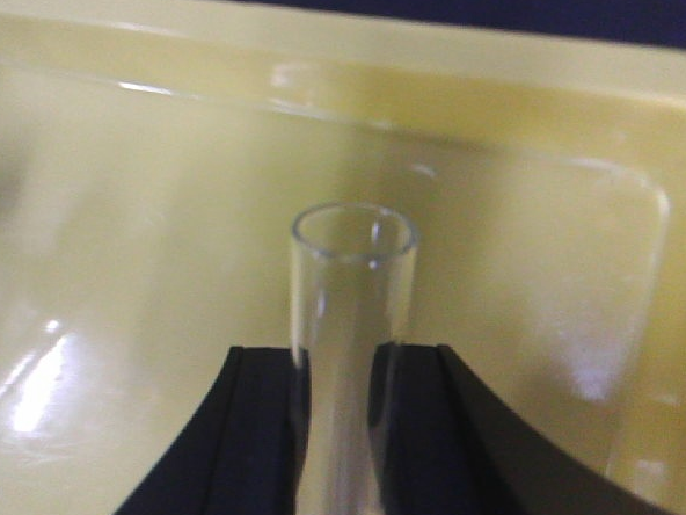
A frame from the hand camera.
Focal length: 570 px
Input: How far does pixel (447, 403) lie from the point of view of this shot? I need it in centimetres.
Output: From the lens, pixel (447, 403) is about 9.7 centimetres away.
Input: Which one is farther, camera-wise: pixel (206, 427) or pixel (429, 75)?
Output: Between pixel (206, 427) and pixel (429, 75), the greater distance from the camera belongs to pixel (429, 75).
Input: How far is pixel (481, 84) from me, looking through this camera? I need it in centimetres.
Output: The distance from the camera to pixel (481, 84) is 15.6 centimetres.
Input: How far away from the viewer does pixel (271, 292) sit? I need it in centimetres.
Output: The depth of pixel (271, 292) is 19.5 centimetres.
